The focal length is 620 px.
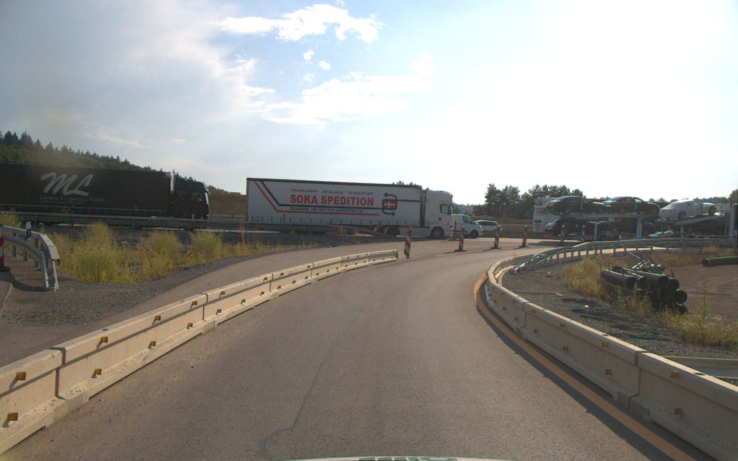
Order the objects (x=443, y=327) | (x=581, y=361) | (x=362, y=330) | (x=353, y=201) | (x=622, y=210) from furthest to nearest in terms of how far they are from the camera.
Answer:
(x=622, y=210) > (x=353, y=201) > (x=443, y=327) > (x=362, y=330) > (x=581, y=361)

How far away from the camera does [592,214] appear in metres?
53.2

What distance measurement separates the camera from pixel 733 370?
7.99 meters

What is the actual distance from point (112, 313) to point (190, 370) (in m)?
4.63

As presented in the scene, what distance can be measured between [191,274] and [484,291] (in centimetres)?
856

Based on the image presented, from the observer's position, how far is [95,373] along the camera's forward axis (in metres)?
5.48

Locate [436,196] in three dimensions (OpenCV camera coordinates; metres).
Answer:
(4.94, -2.37, 50.26)

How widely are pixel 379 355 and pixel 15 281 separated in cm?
1174

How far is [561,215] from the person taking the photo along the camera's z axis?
5519 cm

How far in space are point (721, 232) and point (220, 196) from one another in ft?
168

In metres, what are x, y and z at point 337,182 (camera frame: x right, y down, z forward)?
(-2.92, -3.27, 48.16)

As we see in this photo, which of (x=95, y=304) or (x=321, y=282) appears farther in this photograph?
(x=321, y=282)

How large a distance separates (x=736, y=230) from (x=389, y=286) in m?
51.5

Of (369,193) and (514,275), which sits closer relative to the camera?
(514,275)

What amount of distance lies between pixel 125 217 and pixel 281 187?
1130 centimetres

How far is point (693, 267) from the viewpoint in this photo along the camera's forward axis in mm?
38746

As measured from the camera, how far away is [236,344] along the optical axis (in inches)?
315

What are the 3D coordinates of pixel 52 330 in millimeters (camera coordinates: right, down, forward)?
(-4397, 1349, 8450)

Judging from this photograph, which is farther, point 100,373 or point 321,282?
point 321,282

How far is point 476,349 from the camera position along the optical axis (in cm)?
817

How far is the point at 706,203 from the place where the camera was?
2219 inches

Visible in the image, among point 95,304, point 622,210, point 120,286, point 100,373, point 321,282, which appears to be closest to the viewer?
point 100,373

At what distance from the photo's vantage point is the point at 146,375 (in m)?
6.29
